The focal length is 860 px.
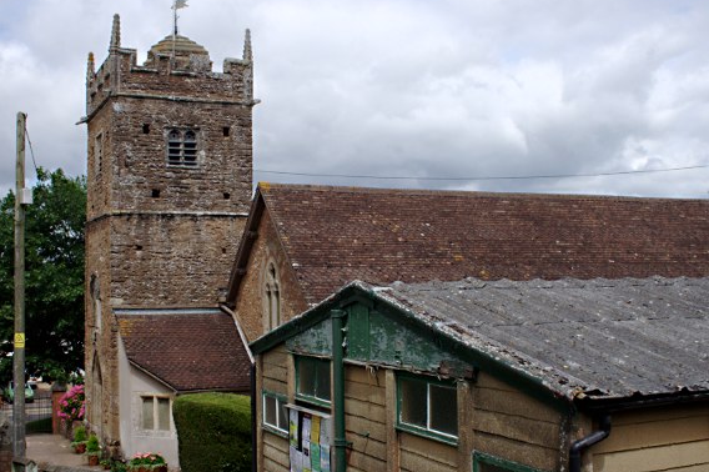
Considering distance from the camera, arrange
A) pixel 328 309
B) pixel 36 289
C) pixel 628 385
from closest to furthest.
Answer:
pixel 628 385 → pixel 328 309 → pixel 36 289

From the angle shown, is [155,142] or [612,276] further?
[155,142]

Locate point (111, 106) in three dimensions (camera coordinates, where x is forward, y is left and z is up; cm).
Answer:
(2785, 787, 419)

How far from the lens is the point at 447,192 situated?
2529 centimetres

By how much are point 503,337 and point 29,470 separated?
6.35m

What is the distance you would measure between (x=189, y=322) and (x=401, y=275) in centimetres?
920

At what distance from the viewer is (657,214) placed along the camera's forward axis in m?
27.3

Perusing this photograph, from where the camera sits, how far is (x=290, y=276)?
865 inches

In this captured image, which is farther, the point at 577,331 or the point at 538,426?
the point at 577,331

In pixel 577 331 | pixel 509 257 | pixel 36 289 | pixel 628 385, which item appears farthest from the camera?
pixel 36 289

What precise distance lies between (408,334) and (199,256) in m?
19.8

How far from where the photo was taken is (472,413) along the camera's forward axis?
827 centimetres

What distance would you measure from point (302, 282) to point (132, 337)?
8.51 meters

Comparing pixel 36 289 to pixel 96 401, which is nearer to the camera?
pixel 96 401

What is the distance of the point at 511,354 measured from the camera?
25.5 ft

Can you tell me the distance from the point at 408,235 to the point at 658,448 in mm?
15225

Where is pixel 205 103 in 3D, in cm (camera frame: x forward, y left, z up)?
(2868, 498, 443)

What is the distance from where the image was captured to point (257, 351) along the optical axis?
13589 mm

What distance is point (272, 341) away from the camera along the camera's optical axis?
510 inches

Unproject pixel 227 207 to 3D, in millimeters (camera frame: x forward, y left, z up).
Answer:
(28640, 4216, 935)

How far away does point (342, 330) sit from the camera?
35.0ft

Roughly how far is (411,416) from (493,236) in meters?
14.7

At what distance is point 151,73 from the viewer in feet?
92.3
